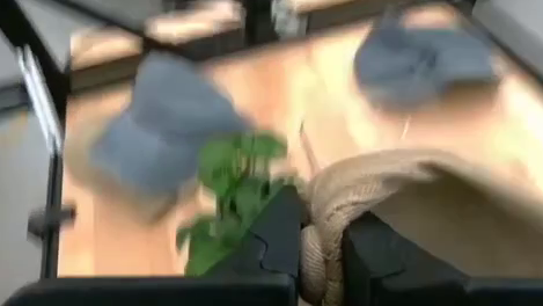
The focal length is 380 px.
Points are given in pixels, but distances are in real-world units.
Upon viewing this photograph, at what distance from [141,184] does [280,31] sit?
0.386 metres

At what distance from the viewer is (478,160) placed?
1.644ft

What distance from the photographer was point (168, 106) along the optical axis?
48.6 centimetres

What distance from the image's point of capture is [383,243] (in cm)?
7.0

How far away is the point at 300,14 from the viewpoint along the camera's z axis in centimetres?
70.4

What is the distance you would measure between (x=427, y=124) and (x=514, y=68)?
195mm

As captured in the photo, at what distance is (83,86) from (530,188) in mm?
691

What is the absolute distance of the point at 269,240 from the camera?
0.071 m

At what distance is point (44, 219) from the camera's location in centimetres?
49.2

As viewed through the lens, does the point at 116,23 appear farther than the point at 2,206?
No

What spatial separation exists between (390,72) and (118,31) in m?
0.432

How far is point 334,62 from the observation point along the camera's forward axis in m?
0.642

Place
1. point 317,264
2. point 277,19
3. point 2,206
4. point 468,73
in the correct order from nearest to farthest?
point 317,264 < point 468,73 < point 277,19 < point 2,206

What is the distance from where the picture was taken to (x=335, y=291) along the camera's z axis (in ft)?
0.268

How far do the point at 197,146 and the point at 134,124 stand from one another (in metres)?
0.087

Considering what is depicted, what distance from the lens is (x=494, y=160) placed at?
1.637 ft

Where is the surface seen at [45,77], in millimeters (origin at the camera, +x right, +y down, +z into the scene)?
(-360, -121, 585)

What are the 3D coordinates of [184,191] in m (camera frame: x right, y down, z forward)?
(-0.117, 0.052, 0.503)

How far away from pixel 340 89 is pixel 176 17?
0.382 m

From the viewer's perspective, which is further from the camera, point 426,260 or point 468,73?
point 468,73

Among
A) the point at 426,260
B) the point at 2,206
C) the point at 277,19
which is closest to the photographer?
the point at 426,260

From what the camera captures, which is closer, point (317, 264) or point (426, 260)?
point (426, 260)

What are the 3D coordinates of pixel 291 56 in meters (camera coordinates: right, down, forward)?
(0.035, -0.173, 0.660)
